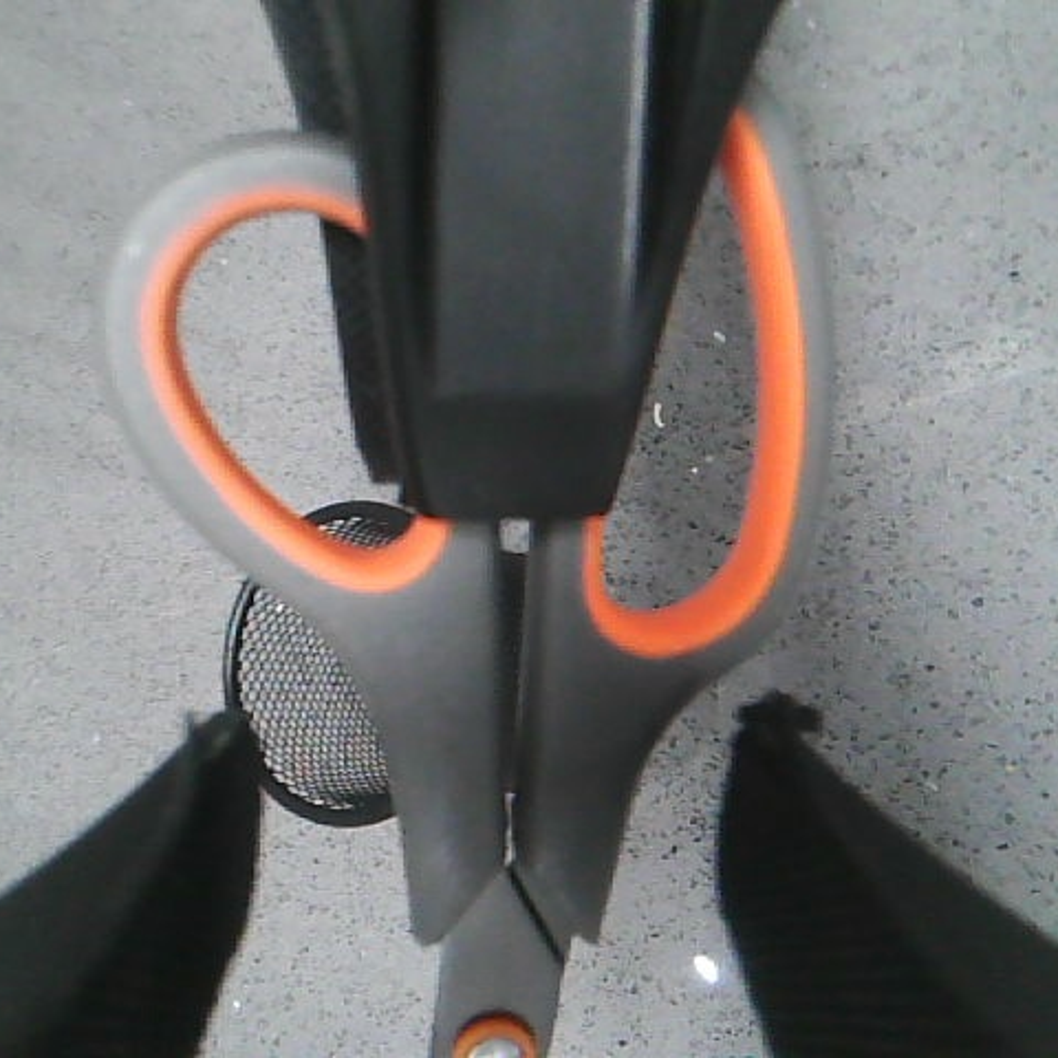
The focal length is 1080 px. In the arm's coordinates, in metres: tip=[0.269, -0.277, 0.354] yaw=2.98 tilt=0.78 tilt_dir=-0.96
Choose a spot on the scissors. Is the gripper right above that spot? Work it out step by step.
Scissors: at (494, 664)
Where the gripper would land: (557, 785)
Offset right in the image ≈ -0.003 m
Offset up in the image ≈ 0.014 m
Image right, in the arm's axes = (cos(yaw), sin(yaw)) = (cos(2.98), sin(2.98)) = (-0.987, 0.161)
Image up, in the arm's axes = (-sin(yaw), cos(yaw)) = (-0.161, -0.987)
Move = offset right * image right + offset up * image up = -0.003 * (-0.987, 0.161) + 0.014 * (-0.161, -0.987) = (0.001, -0.014) m
Goal = tip + move = (0.269, -0.277) + (0.001, -0.014) = (0.270, -0.291) m
Length of the move = sqrt(0.001^2 + (-0.014)^2) = 0.014 m
Lined up (within 0.02 m)? 0.014 < 0.02, so yes
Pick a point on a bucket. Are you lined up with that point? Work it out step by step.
Bucket: at (307, 706)
Where the gripper would land: (557, 785)
Offset right in the image ≈ -0.168 m
Offset up in the image ≈ 0.001 m
Image right, in the arm's axes = (cos(yaw), sin(yaw)) = (cos(2.98), sin(2.98)) = (-0.987, 0.161)
Image up, in the arm's axes = (-sin(yaw), cos(yaw)) = (-0.161, -0.987)
Move = offset right * image right + offset up * image up = -0.168 * (-0.987, 0.161) + 0.001 * (-0.161, -0.987) = (0.166, -0.028) m
Goal = tip + move = (0.269, -0.277) + (0.166, -0.028) = (0.435, -0.305) m
Length of the move = sqrt(0.166^2 + (-0.028)^2) = 0.168 m
Lined up (within 0.02 m)? 0.168 >= 0.02, so no
